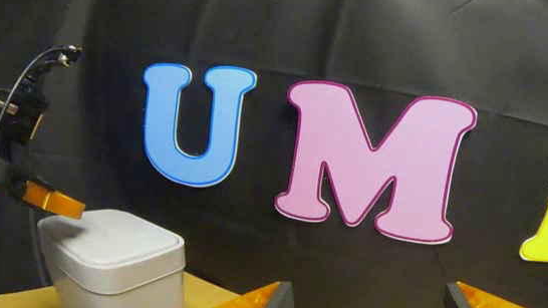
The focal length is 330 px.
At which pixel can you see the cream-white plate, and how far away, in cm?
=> I can't spot any cream-white plate.
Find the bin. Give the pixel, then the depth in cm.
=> (x=113, y=272), 36 centimeters
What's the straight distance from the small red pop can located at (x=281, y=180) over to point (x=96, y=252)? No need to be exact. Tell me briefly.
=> I don't see the small red pop can anywhere in the frame.
